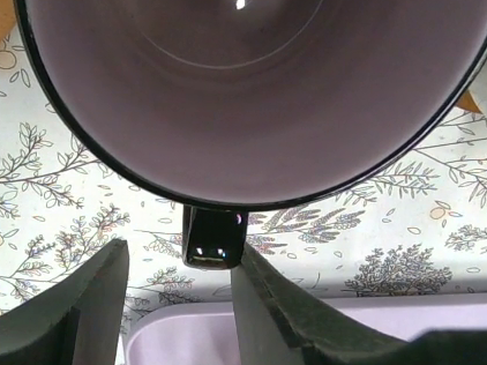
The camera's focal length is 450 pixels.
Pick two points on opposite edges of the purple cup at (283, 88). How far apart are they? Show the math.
Real span ≈ 8.2 cm
Opposite edges: (43, 88), (466, 88)
Span in pixels = 466 − 43 = 423 px
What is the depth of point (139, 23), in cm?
16.0
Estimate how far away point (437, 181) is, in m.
0.213
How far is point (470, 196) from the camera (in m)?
0.219
